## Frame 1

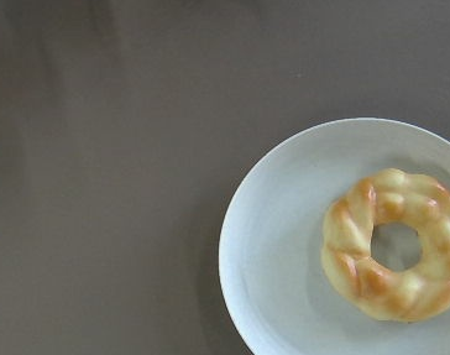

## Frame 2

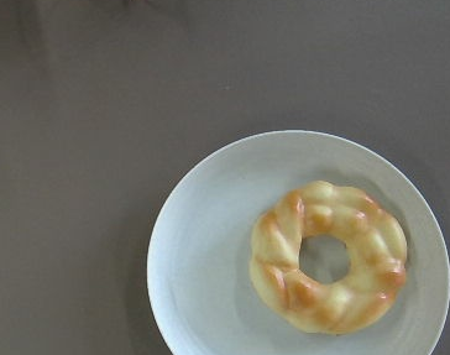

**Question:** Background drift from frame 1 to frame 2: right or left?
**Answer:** left

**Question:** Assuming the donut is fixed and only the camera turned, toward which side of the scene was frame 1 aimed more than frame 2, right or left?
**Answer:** left

